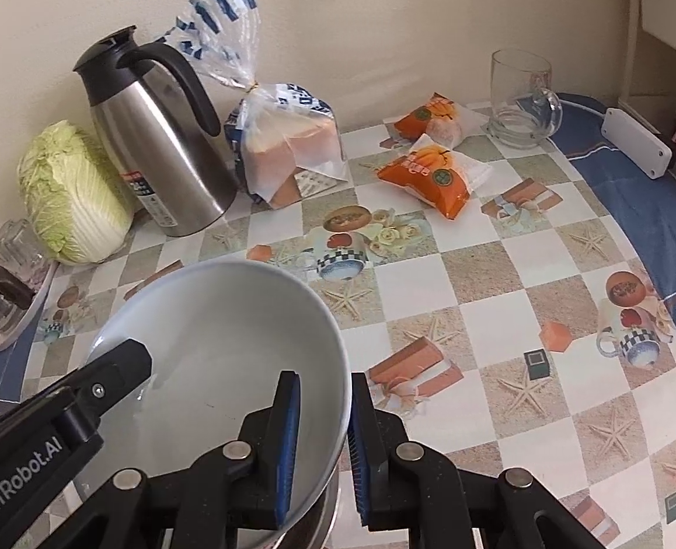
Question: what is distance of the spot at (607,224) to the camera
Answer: about 12.1 in

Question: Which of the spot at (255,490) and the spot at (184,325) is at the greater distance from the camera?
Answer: the spot at (184,325)

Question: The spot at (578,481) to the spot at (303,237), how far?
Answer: about 13.7 in

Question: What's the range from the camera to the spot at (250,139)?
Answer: about 13.5 in

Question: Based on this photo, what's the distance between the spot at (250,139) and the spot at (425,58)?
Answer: about 11.2 in

